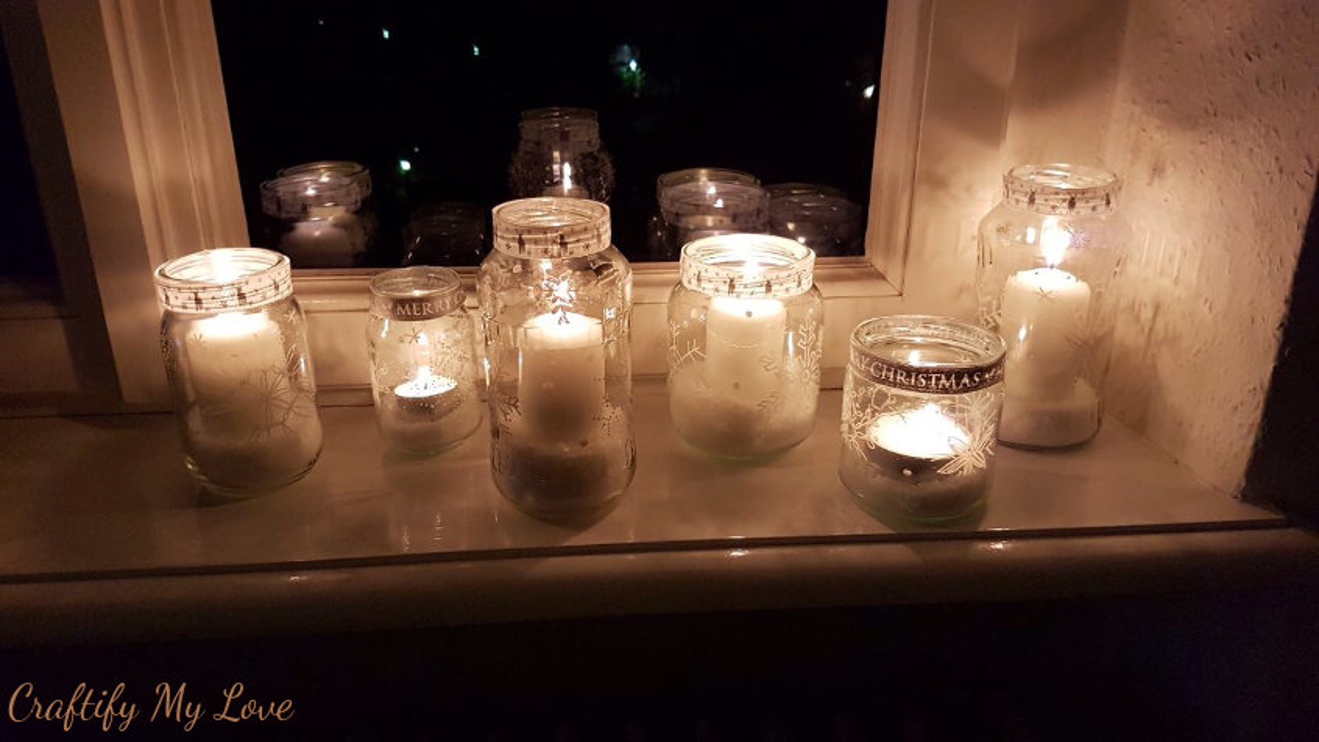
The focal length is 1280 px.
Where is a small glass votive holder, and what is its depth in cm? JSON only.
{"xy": [744, 345], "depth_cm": 74.3}
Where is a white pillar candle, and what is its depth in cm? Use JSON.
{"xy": [1043, 332], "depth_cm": 77.2}
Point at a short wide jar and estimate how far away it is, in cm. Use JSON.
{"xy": [239, 370], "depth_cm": 71.2}
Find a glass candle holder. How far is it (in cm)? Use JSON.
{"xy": [558, 354], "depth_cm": 67.6}
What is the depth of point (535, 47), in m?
0.813
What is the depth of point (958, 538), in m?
0.704
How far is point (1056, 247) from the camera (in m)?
0.790
